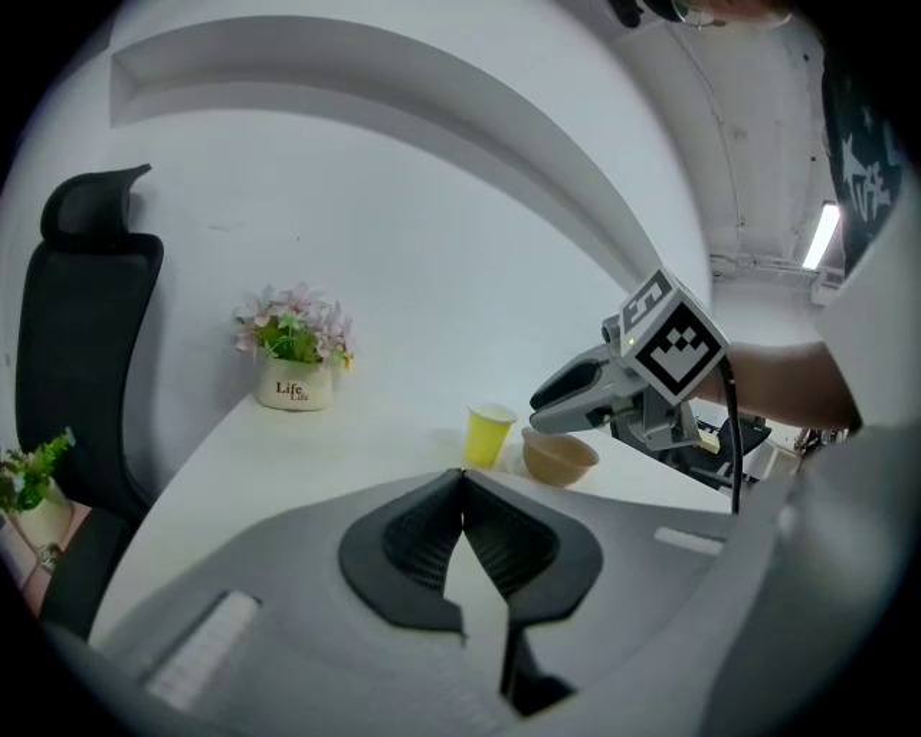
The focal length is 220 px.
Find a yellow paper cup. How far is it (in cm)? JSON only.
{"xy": [491, 423], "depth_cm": 28.0}
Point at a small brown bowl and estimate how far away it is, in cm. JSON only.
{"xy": [554, 459], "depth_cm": 25.2}
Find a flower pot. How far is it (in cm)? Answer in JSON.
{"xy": [289, 385], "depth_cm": 28.2}
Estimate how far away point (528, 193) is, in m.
0.528
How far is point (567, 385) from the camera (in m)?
0.245
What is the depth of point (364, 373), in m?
0.451
